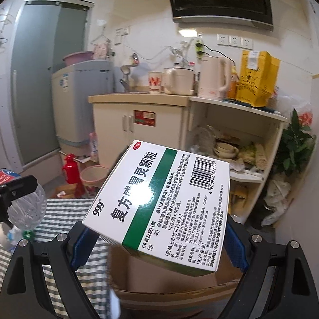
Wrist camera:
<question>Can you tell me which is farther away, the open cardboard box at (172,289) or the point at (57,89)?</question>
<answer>The point at (57,89), by depth.</answer>
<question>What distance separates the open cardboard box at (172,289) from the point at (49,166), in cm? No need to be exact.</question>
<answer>About 158 centimetres, straight-line.</answer>
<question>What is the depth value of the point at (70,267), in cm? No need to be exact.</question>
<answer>It's about 5 centimetres away.</answer>
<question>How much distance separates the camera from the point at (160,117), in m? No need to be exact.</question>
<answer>It's 0.78 metres away.</answer>
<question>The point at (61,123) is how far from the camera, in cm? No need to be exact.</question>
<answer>The point at (61,123) sits about 111 centimetres away.</answer>
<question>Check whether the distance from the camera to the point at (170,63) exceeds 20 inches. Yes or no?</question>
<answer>yes</answer>
